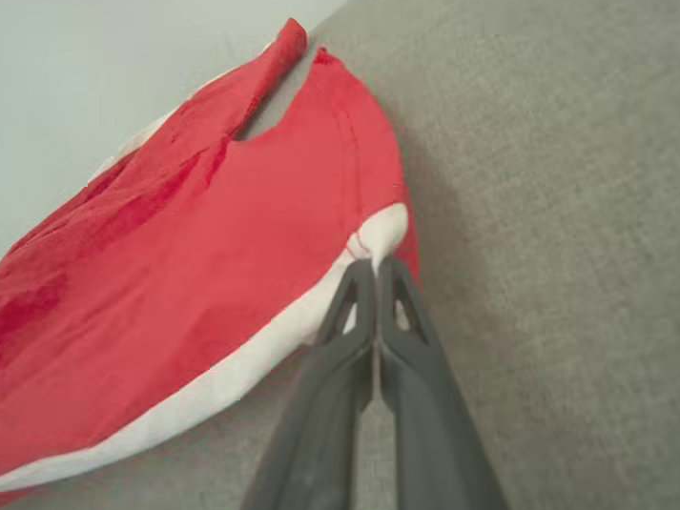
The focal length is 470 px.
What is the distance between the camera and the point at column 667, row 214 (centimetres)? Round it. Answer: Roughly 12 centimetres.
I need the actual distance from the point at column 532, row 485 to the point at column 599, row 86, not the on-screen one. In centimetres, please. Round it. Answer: I get 14 centimetres.
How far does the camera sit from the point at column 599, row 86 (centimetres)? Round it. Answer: 16 centimetres from the camera.
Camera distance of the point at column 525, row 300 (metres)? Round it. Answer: Around 0.13 metres.
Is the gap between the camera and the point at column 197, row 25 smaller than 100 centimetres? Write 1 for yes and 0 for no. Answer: 1
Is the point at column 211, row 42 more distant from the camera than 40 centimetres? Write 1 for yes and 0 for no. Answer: 1
